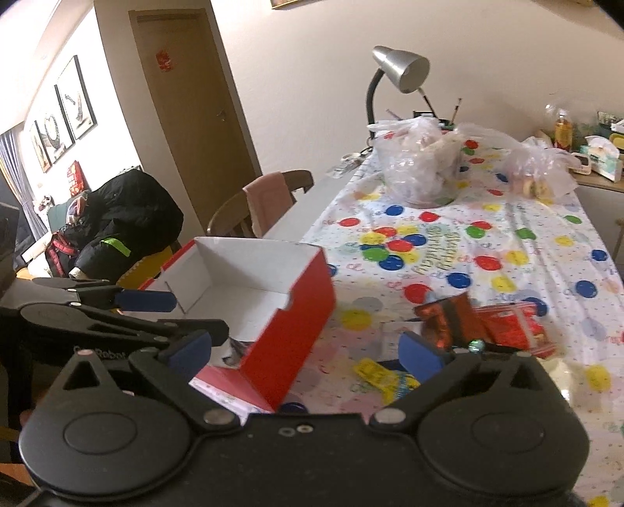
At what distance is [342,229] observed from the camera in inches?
23.27

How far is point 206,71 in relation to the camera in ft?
6.528

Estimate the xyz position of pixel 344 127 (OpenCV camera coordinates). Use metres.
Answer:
(0.149, -0.525, 1.020)

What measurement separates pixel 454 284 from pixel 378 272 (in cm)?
12.4

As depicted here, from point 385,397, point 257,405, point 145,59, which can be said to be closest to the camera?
point 385,397

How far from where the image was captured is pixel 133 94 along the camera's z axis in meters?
1.435

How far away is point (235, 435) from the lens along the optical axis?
5.1cm

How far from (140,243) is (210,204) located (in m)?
0.844

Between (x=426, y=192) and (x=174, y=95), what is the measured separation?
2070 mm

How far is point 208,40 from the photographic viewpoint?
1.893 meters

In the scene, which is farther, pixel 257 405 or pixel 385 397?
pixel 257 405

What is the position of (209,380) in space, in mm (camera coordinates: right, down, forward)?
(-120, 145, 330)

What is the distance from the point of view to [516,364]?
69 mm

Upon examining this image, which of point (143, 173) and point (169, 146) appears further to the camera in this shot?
point (169, 146)

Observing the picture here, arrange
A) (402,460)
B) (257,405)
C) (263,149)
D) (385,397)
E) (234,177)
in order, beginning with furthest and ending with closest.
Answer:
(234,177)
(263,149)
(257,405)
(385,397)
(402,460)

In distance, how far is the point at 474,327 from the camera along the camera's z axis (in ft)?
0.906

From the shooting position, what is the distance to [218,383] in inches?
12.50

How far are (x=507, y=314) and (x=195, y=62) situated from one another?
8.632 ft

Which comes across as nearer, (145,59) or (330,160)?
(330,160)

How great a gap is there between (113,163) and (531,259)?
2375 millimetres

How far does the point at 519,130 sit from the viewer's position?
72.2 centimetres

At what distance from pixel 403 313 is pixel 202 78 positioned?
2491 millimetres

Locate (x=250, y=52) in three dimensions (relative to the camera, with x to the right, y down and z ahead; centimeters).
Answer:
(-22.7, -87.4, 94.9)
